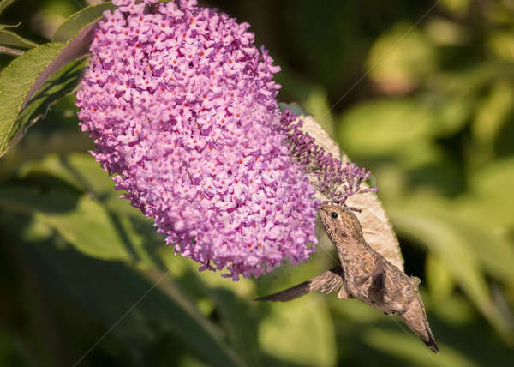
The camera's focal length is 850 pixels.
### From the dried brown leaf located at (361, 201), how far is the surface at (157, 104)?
10.3 centimetres

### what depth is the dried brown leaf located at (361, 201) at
38.2 centimetres

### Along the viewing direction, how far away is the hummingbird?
37.3 centimetres

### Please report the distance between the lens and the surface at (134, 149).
35.0 centimetres

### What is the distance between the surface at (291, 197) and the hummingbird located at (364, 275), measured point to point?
4.9 centimetres

